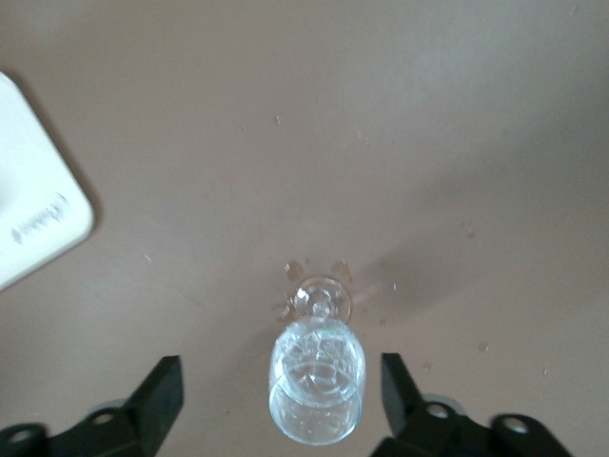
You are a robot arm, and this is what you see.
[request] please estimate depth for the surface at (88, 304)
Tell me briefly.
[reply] About 18.3 in.
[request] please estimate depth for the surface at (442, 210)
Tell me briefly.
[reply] About 16.4 in.
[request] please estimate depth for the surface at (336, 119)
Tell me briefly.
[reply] About 16.1 in.
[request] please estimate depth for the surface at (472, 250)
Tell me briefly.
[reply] About 16.5 in.
